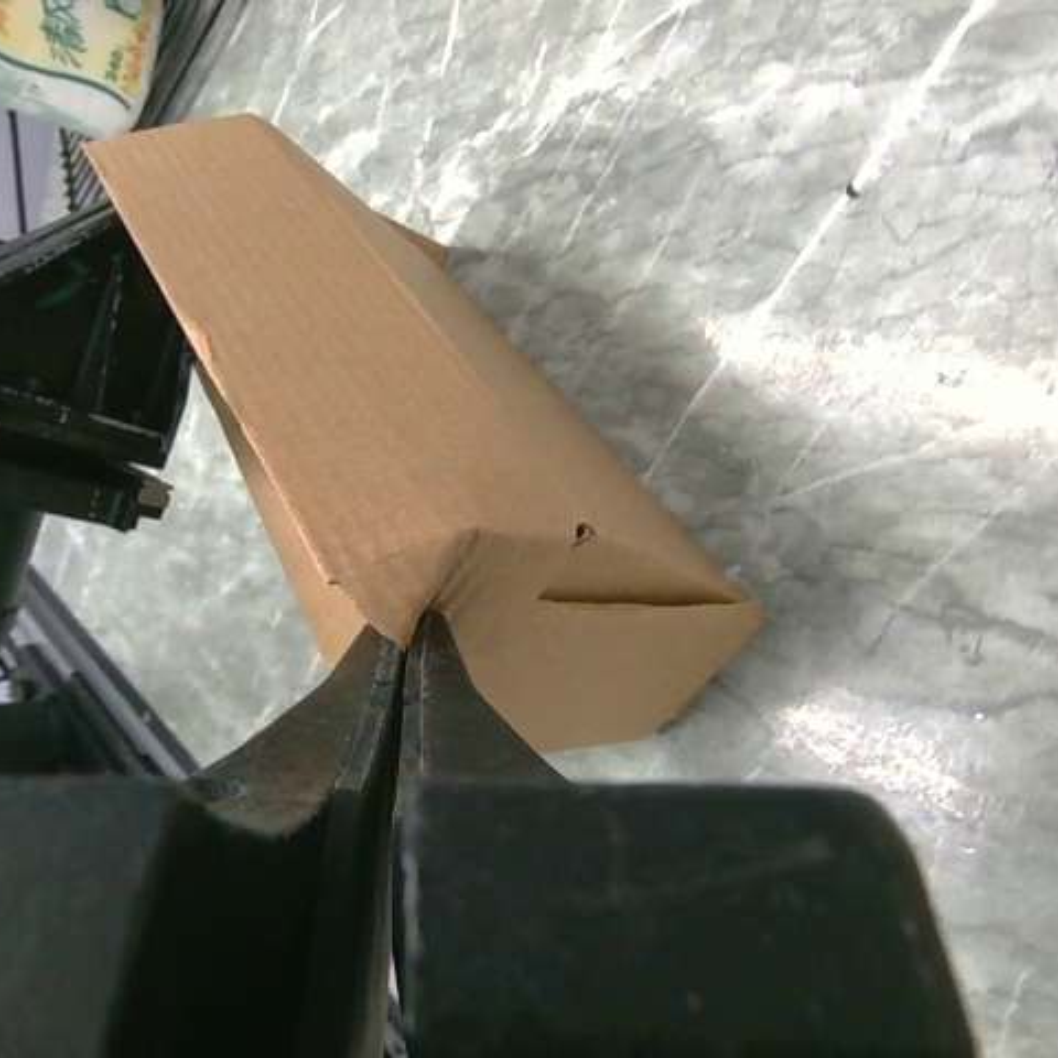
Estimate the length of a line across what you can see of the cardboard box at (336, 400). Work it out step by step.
Real size ≈ 20.8 cm
Edge pixels: (106, 141), (636, 737)
Size in pixels = √((636 - 106)² + (737 - 141)²) = 798 px
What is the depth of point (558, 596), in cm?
16.0
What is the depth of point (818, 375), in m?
0.21
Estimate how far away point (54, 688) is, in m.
0.58
